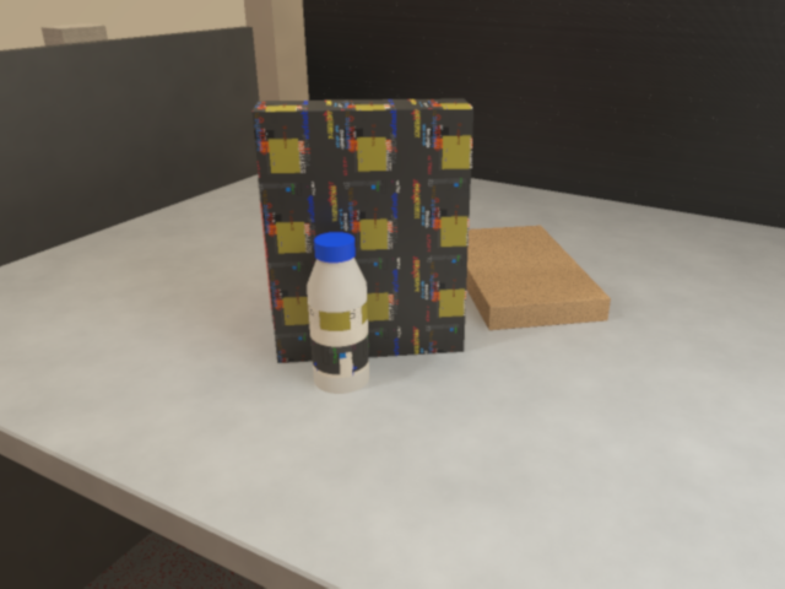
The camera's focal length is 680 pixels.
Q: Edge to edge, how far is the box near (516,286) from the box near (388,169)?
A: 3.0 centimeters
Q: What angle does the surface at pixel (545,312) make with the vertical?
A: 0°
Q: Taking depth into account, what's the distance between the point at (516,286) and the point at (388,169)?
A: 20.9 centimeters
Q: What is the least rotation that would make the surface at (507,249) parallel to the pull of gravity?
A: 90°
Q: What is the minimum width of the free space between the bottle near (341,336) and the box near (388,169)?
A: 0.6 centimeters
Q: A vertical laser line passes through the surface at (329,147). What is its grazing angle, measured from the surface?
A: 0°
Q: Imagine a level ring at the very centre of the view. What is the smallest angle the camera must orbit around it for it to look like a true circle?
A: 64°
